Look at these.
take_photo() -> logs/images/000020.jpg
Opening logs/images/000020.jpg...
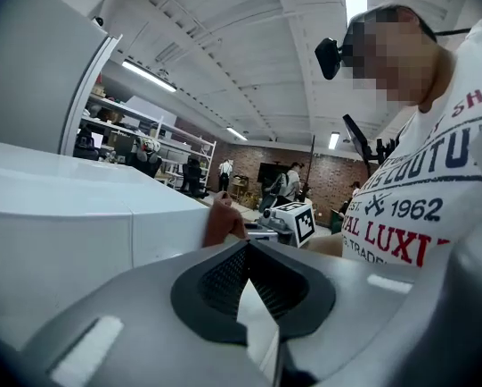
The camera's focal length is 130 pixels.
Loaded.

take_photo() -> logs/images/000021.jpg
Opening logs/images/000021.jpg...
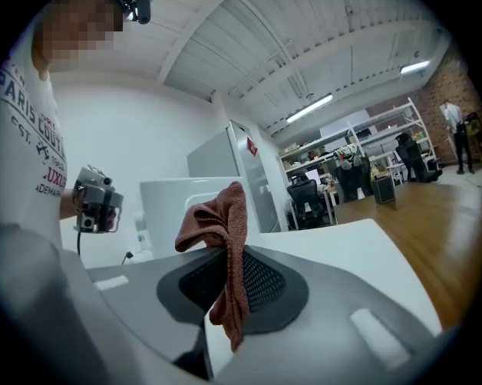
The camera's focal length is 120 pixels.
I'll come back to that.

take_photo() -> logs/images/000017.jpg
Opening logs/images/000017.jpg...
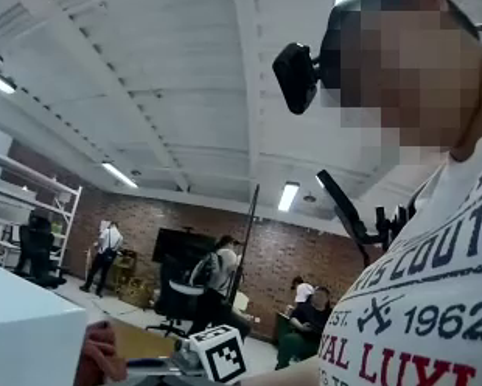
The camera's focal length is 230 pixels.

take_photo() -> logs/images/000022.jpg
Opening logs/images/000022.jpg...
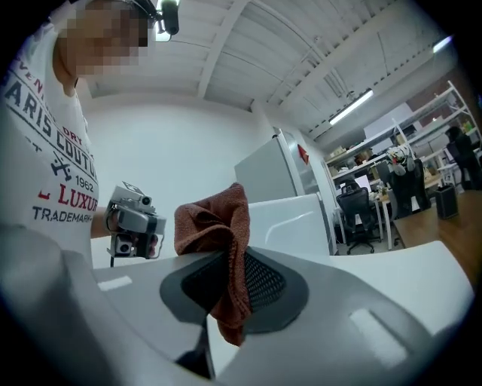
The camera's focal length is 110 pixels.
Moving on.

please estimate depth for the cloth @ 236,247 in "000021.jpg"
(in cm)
9cm
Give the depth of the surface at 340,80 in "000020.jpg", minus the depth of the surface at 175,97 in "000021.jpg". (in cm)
24cm
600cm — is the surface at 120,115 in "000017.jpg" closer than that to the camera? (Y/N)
Y
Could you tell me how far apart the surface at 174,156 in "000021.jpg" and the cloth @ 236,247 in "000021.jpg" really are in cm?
127cm
